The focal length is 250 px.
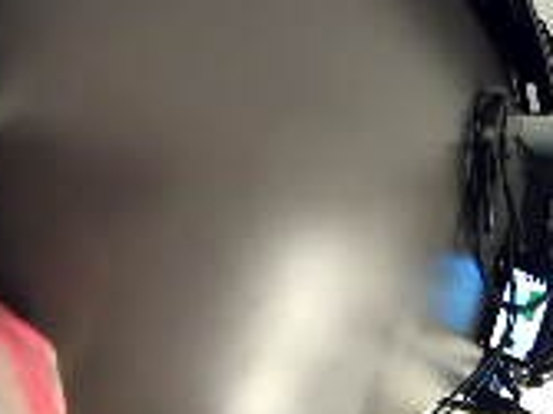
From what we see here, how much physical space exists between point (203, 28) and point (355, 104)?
6.5 centimetres

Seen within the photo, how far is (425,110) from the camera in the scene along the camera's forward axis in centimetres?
13.2

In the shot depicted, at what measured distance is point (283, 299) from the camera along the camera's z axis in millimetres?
90

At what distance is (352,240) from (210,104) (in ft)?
0.25

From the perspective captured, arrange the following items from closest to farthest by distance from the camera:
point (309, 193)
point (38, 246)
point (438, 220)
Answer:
point (38, 246)
point (309, 193)
point (438, 220)

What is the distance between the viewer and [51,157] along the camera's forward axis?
0.05m

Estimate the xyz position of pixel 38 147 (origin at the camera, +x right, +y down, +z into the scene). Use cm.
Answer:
(-6.6, -1.9, 5.0)

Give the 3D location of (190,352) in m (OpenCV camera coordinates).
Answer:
(-0.027, 0.049, 0.072)

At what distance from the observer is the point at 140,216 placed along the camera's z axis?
0.206 feet

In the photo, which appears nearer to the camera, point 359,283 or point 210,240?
point 210,240

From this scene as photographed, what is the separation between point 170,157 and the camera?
0.07 m

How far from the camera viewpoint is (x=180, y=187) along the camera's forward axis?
2.67 inches

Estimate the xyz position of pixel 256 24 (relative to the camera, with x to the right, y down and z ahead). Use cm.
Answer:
(-0.4, -6.4, 7.6)

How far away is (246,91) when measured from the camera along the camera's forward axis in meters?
0.08

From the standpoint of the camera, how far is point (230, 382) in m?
0.08

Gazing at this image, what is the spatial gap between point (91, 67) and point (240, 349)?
10.7cm

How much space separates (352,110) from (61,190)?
107 mm

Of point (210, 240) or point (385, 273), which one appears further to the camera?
point (385, 273)

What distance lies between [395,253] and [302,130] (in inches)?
3.20

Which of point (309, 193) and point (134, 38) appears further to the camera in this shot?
point (309, 193)

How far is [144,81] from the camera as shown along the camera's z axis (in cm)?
6.3

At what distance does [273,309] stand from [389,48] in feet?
0.44

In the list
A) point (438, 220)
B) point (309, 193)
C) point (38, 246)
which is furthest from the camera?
point (438, 220)
